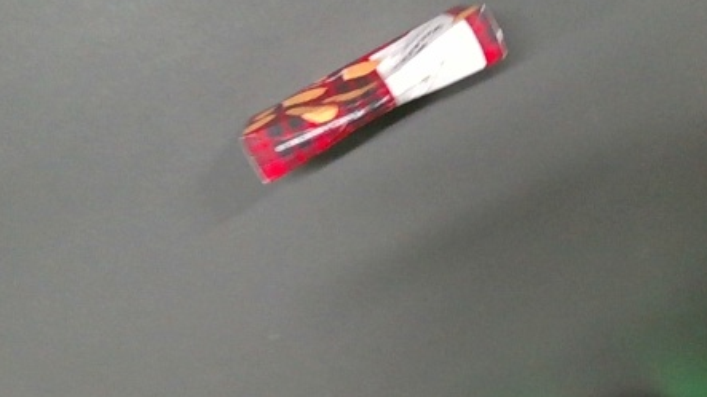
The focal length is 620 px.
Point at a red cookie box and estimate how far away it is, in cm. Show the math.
Location: (374, 91)
Endpoints: (248, 155), (497, 23)
Apparent size = sqrt((497 - 248)**2 + (155 - 23)**2) = 282 px
True size ~ 21.3 cm
Distance = focal length * true size / apparent size = 620 * 21.3 / 282 = 46.8 cm
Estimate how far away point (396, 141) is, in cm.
58.2
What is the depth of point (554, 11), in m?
0.56
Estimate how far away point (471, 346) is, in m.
0.66
